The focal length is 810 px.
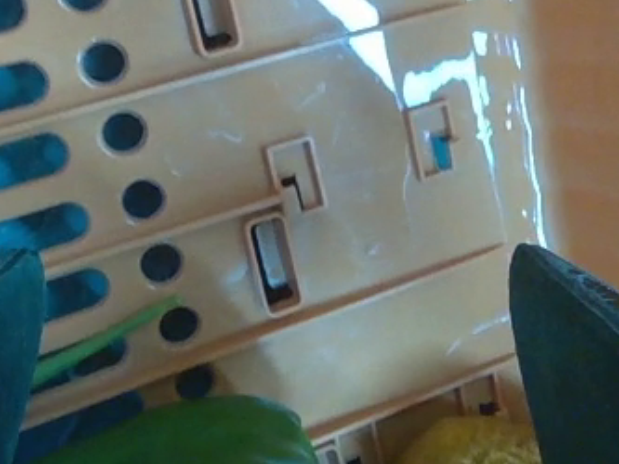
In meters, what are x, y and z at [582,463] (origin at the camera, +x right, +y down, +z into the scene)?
(0.038, 0.032, 0.115)

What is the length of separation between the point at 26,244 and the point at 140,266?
2.5 cm

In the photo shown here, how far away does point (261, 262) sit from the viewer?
19.1cm

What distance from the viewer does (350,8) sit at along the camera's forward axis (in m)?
0.183

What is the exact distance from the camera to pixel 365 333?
0.205m

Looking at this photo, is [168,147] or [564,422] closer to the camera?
[564,422]

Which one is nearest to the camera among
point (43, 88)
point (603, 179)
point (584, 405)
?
point (584, 405)

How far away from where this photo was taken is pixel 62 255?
0.174m

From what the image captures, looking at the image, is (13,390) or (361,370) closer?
(13,390)

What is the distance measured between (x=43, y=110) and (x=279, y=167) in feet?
0.178

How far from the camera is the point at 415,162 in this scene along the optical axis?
0.199 metres

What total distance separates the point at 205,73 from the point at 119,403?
0.078 m

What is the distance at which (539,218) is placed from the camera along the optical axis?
215 mm

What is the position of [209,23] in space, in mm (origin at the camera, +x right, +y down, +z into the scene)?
(-22, -46, 173)

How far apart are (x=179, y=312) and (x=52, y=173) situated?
43mm

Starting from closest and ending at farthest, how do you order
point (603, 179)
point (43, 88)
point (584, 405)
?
1. point (584, 405)
2. point (43, 88)
3. point (603, 179)

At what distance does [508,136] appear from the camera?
0.206m

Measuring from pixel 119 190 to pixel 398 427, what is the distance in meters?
0.095

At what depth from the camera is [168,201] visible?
0.180 metres

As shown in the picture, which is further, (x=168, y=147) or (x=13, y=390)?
(x=168, y=147)

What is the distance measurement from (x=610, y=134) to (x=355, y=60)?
2.46 inches

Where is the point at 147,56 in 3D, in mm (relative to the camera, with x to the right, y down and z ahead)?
(-35, -38, 171)

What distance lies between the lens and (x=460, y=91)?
0.198 m
